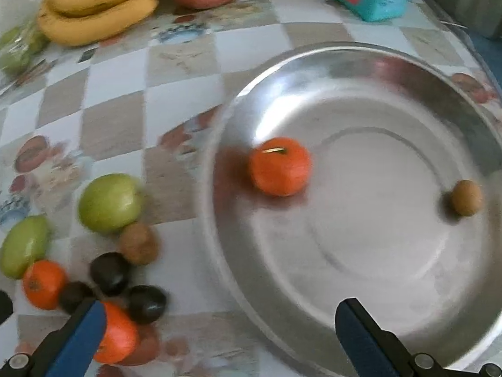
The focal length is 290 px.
how wide is the small brown fruit at [138, 239], more than 4 centimeters? Answer yes or no. Answer: no
Looking at this photo, what's the depth of the steel bowl (centimetres)? Answer: 17.6 centimeters
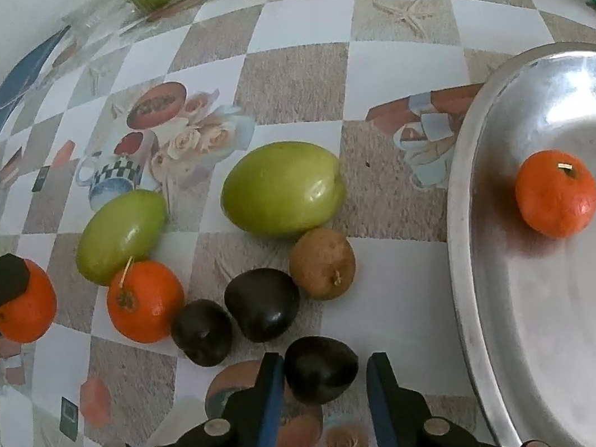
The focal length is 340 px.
Looking at this photo, what's the depth of the small brown fruit at [321, 260] (centimetres)? Answer: 11.8 centimeters
